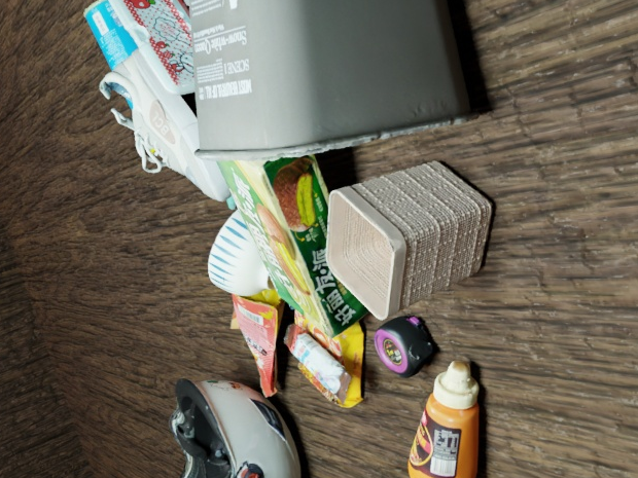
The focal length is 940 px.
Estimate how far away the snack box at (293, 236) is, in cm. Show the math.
Opposite edges: (266, 161), (337, 334)
Real span ≈ 19.5 cm
Span in pixels = √((337 − 266)² + (334 − 161)²) = 187 px
Distance from the camera = focal length × real span ÷ span in pixels = 940 × 19.5 ÷ 187 = 98.0 cm
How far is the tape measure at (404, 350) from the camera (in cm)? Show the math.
Opposite edges: (388, 320), (418, 371)
Real span ≈ 5.9 cm
Span in pixels = √((418 − 388)² + (371 − 320)²) = 59 px
Distance from the camera = focal length × real span ÷ span in pixels = 940 × 5.9 ÷ 59 = 94.0 cm
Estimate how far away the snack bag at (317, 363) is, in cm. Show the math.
Opposite edges: (286, 331), (346, 394)
Real span ≈ 9.7 cm
Span in pixels = √((346 − 286)² + (394 − 331)²) = 87 px
Distance from the camera = focal length × real span ÷ span in pixels = 940 × 9.7 ÷ 87 = 104.8 cm
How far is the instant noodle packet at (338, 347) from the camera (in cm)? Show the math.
Opposite edges: (355, 323), (354, 406)
Real span ≈ 9.7 cm
Span in pixels = √((355 − 354)² + (406 − 323)²) = 83 px
Distance from the camera = focal length × real span ÷ span in pixels = 940 × 9.7 ÷ 83 = 109.9 cm
